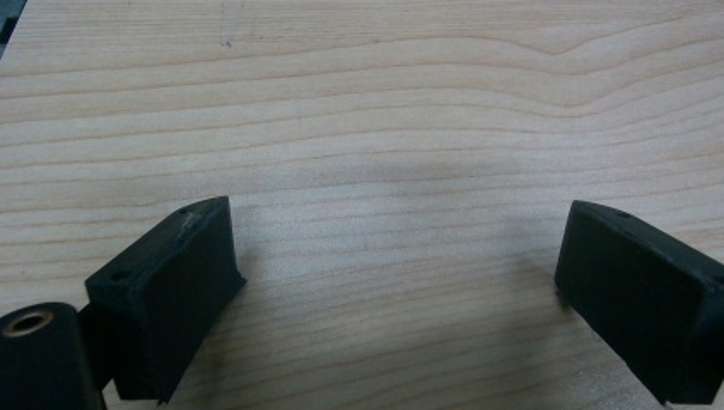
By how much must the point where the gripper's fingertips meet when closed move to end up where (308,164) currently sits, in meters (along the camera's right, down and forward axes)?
(-0.026, -0.020, 0.002)

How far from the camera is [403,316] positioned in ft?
0.315

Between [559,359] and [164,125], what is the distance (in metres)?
0.134

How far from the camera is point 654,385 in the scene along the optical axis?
0.064 meters

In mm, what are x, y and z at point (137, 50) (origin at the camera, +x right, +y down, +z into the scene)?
(-83, -57, 136)

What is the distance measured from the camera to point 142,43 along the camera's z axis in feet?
0.452

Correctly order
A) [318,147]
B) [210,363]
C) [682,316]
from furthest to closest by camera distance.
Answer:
[318,147], [210,363], [682,316]

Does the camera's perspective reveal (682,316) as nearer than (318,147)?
Yes

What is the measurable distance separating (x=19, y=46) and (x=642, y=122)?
0.223 m

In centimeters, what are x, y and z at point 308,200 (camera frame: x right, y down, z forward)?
(-1.6, -0.1, 11.0)

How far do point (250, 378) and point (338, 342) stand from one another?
0.023 metres

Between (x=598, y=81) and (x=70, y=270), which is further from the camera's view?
(x=598, y=81)

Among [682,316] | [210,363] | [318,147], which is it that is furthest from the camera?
[318,147]

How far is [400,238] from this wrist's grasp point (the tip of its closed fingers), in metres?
0.009

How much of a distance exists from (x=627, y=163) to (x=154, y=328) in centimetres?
13.5

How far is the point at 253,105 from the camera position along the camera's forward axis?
0.125m

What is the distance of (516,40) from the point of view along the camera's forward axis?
0.140 m

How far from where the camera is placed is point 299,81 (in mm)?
130

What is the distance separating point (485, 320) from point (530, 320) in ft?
0.038

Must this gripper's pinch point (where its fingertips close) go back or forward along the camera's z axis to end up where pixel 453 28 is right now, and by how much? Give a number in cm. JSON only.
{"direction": "forward", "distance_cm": 2.9}

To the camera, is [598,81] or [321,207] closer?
[321,207]

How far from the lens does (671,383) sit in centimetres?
6.1

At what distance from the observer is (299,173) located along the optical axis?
11.4 cm

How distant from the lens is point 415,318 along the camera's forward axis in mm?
96

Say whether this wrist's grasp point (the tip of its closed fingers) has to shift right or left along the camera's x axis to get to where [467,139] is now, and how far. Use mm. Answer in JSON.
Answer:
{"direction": "right", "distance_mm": 24}

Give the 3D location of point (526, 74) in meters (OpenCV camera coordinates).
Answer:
(0.059, -0.047, 0.132)

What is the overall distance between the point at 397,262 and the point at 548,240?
0.044 m
